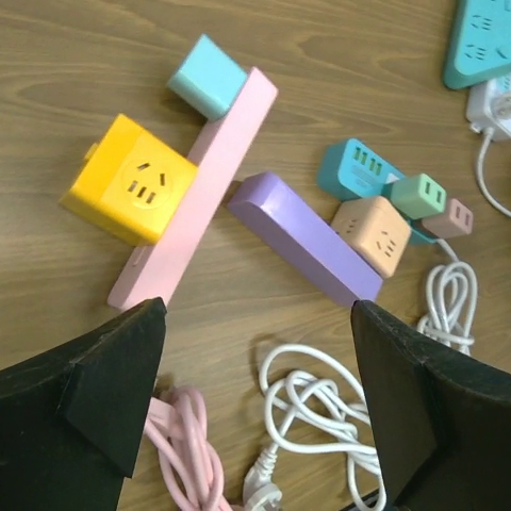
Q1. On a slide of this picture viewed from its printed side, which way from the glossy yellow cube plug at <130, 186> is the light blue plug at <209, 79>, left or right?
A1. right

Q2. To grab the glossy yellow cube plug at <130, 186>, should the gripper move toward the left or right side of the image?
A2. left

